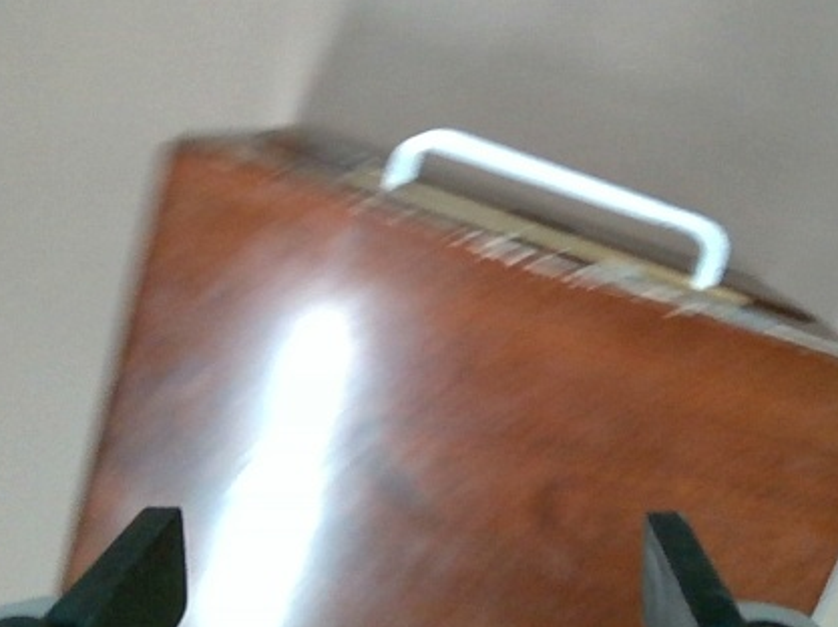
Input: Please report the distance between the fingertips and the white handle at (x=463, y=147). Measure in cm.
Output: 24.1 cm
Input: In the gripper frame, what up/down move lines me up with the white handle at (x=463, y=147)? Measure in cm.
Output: up 9.6 cm
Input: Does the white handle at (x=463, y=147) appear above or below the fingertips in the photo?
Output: above
